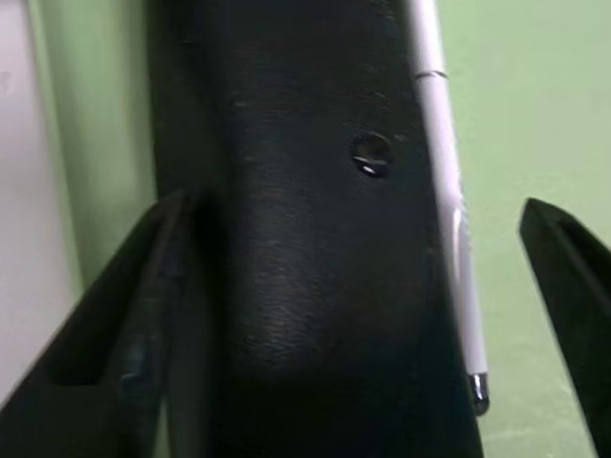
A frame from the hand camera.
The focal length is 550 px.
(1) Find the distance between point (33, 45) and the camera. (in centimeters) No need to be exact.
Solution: 16 centimeters
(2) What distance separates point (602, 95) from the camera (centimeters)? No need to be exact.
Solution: 16 centimeters
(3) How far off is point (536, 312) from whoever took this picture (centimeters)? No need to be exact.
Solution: 15 centimeters
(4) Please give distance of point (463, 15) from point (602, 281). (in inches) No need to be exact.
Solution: 4 inches
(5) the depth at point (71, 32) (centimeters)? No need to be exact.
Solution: 16 centimeters
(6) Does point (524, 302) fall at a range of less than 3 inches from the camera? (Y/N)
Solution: N
